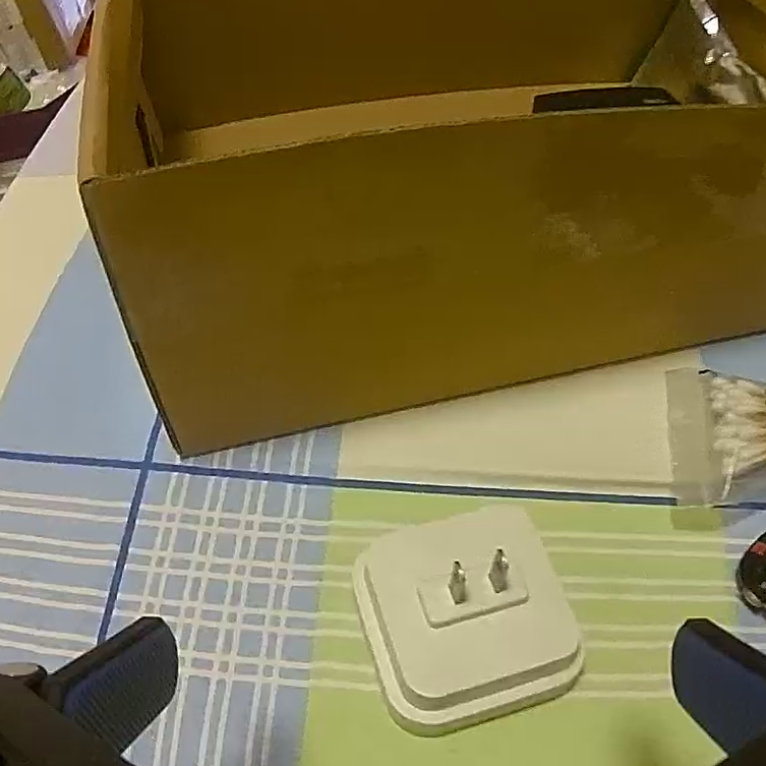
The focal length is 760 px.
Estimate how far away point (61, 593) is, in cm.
24.2
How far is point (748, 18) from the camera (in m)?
0.355
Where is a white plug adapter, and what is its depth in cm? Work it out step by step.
Pixel: (470, 630)
Edge pixels: (440, 519), (496, 717)
Size in the image = √((496 - 440)² + (717 - 519)²) = 206 px
Real size ≈ 6.5 cm
Distance = focal length · real size / size in the image = 760 · 6.5 / 206 = 24.0 cm
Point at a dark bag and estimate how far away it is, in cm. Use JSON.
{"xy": [712, 48], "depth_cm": 33.4}
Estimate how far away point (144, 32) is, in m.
0.318
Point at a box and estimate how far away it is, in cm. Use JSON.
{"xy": [497, 221], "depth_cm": 21.7}
